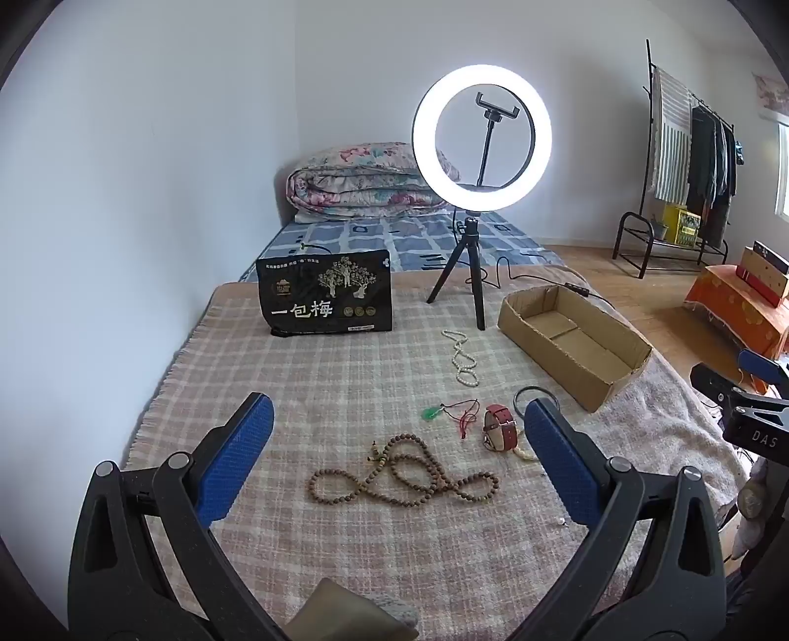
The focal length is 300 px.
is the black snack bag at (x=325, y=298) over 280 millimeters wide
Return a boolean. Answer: False
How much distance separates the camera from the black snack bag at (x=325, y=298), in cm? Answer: Depth: 52.2 centimeters.
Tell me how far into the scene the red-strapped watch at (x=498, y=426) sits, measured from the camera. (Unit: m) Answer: 0.317 meters.
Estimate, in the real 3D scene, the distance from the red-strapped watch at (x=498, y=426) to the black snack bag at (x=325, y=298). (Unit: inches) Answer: Roughly 13.9 inches in a straight line.
